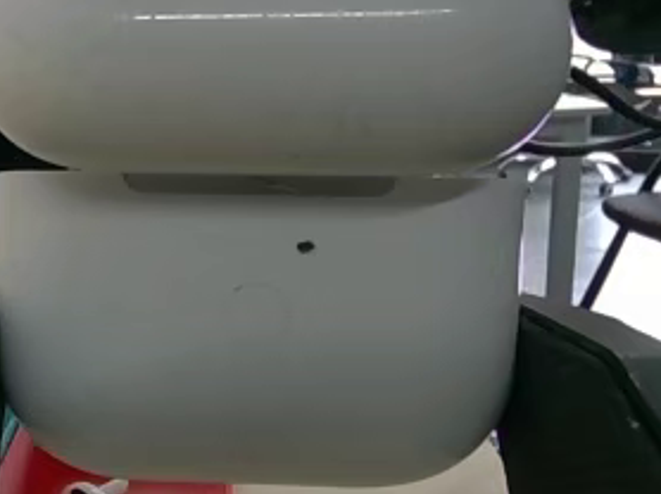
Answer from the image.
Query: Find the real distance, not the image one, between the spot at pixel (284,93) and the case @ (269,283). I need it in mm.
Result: 18 millimetres
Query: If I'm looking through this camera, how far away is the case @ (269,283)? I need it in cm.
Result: 8.6 centimetres
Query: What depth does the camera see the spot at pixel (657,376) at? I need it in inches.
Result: 3.1 inches
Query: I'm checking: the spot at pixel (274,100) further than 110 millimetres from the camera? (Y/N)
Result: N
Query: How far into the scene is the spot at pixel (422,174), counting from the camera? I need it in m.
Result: 0.087 metres
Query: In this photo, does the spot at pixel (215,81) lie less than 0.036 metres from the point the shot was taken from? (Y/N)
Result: N
